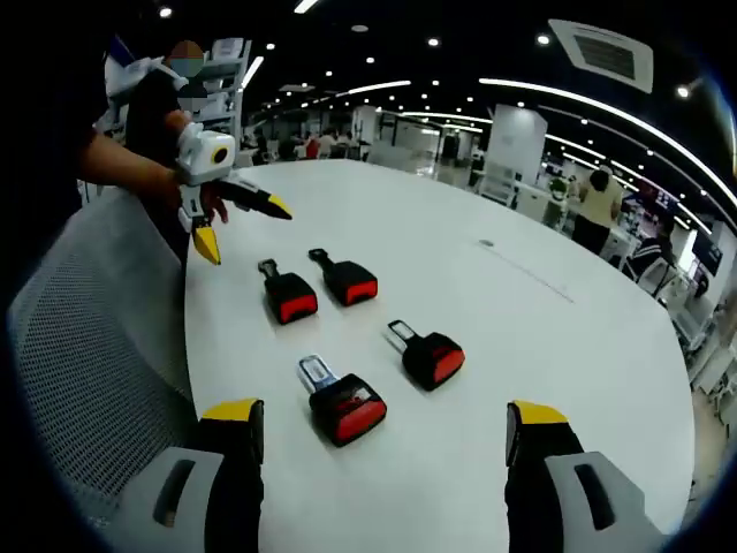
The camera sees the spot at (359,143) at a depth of 431.5 cm.
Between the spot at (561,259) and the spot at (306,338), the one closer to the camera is the spot at (306,338).
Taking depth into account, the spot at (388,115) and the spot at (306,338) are 606.4 cm apart.
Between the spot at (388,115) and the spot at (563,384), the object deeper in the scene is the spot at (388,115).
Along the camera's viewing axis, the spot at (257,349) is 23.7 cm out.
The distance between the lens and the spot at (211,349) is 22.3 cm.
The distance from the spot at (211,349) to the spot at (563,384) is 42.8 cm.
